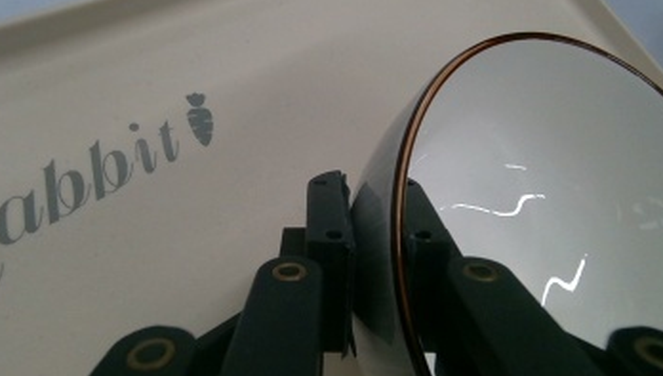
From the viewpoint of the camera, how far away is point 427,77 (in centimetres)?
19.1

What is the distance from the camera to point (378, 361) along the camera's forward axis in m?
0.07

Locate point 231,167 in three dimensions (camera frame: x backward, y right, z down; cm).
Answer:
(-13.9, -3.4, -0.7)

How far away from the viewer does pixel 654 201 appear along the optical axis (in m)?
0.11

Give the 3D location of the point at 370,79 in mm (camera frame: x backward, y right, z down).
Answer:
(-176, 16, -46)

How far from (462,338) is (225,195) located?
0.09 meters

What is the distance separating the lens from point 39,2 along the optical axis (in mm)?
134

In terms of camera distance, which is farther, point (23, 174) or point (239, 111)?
point (239, 111)

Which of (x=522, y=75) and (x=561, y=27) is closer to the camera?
(x=522, y=75)

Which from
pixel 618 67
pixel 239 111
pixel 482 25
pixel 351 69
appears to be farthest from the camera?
pixel 482 25

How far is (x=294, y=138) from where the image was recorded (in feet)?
0.50

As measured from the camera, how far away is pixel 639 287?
0.388ft

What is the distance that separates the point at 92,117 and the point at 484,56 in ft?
0.38

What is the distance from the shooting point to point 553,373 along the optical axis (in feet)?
0.16

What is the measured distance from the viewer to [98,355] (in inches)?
4.21

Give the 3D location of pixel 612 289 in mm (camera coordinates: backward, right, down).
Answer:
(-123, 82, 30)

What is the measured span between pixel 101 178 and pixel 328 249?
0.277 feet

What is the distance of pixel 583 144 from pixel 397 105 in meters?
0.08

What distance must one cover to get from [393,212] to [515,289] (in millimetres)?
22

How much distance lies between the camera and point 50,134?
12.0 centimetres

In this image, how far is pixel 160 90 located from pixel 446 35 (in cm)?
14.0

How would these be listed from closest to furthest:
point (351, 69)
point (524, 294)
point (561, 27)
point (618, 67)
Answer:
point (524, 294)
point (618, 67)
point (351, 69)
point (561, 27)

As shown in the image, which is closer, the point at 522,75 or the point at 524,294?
the point at 524,294
